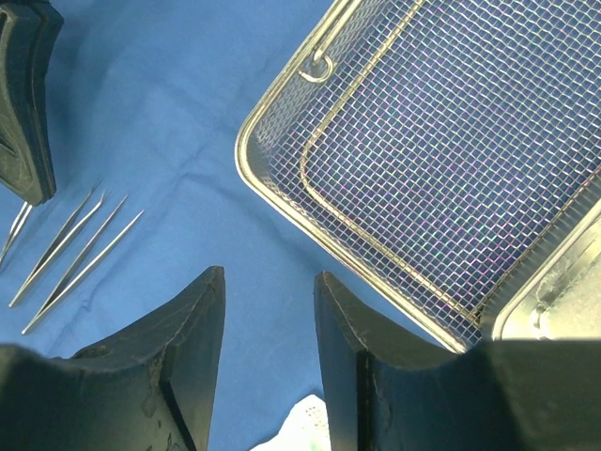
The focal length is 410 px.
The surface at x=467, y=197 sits 27 centimetres from the camera.
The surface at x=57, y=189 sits 30 centimetres from the camera.
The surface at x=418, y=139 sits 27 centimetres from the camera.
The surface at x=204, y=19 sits 29 centimetres from the camera.
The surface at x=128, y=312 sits 29 centimetres from the camera.
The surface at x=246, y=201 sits 28 centimetres from the camera.
